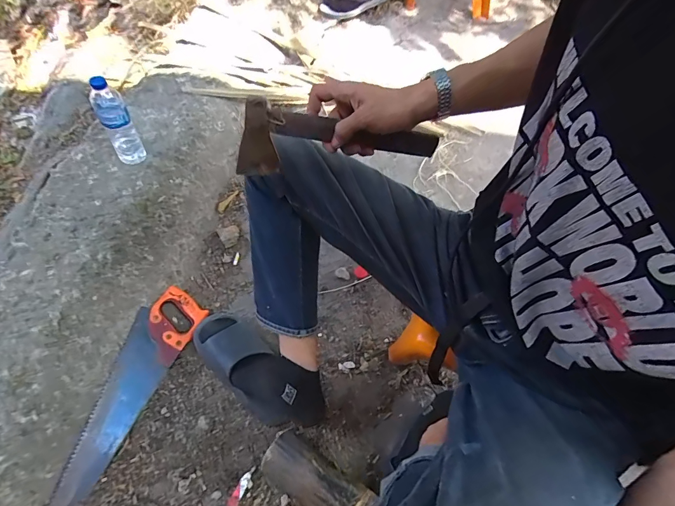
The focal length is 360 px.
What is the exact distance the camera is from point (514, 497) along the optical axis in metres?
0.315

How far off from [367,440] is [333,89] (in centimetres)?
66.0

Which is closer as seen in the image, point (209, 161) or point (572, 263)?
point (572, 263)

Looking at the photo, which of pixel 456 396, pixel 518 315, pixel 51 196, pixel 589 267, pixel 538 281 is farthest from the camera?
pixel 51 196

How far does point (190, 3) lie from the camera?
53.56 inches

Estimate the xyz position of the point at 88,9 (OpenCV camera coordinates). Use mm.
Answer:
(-1092, -1067, 1572)

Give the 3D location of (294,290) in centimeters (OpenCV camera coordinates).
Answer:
(-7.8, 6.8, 65.5)

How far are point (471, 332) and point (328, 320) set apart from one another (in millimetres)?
425

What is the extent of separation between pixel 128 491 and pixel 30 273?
0.506m

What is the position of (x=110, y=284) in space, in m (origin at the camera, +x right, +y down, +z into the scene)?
(-0.502, 0.069, 0.791)

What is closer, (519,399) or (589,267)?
(589,267)

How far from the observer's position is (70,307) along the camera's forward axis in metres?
0.756

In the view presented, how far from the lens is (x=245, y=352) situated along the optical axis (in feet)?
2.572

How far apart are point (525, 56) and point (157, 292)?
83.9 centimetres

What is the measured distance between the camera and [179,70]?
1.088 metres

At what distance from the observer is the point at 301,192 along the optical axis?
0.597 meters

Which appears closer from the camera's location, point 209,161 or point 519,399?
point 519,399

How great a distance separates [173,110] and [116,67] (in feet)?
1.874

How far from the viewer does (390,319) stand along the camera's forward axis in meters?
0.841

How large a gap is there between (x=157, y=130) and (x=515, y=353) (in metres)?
1.009

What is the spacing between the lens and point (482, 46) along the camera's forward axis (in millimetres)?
1236

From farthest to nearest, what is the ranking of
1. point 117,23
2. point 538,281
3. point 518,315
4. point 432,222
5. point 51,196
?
point 117,23 > point 51,196 > point 432,222 > point 518,315 > point 538,281

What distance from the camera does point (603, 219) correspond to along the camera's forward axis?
276 millimetres
